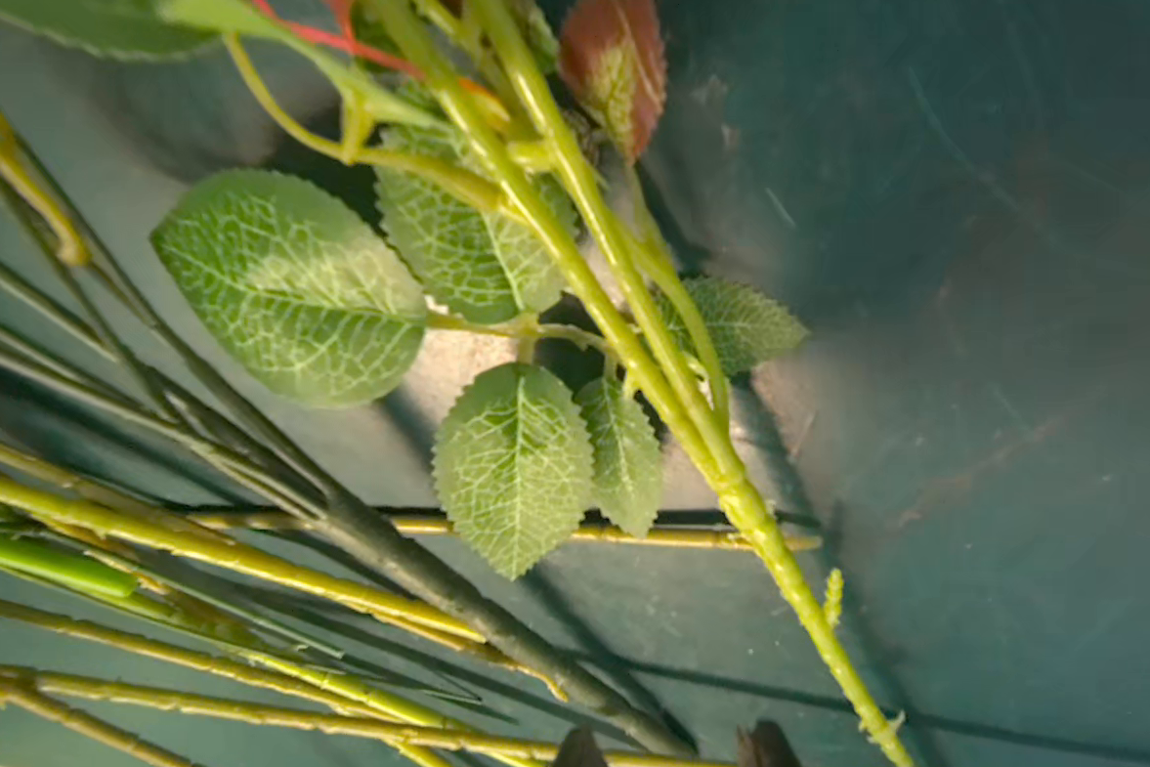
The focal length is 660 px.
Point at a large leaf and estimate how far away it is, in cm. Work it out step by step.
Position in the image: (303, 293)
Endpoints: (229, 351), (362, 219)
Apparent size = sqrt((362 - 229)**2 + (351 - 219)**2) = 187 px
Real size ~ 3.1 cm
Depth = focal length * real size / apparent size = 660 * 3.1 / 187 = 10.9 cm
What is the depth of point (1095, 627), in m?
0.152
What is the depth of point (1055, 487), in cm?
13.7
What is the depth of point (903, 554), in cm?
14.9
